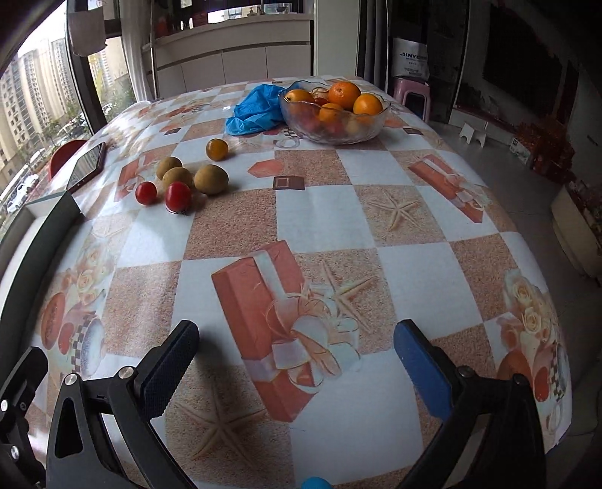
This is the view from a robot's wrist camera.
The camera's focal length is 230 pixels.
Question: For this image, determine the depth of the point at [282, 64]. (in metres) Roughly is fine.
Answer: 1.12 metres.

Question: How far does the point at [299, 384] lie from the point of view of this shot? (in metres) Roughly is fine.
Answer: 0.10 metres.

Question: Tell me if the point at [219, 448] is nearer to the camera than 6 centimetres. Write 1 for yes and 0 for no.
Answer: 0

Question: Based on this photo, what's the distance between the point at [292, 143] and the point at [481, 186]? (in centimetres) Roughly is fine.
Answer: 22 centimetres.

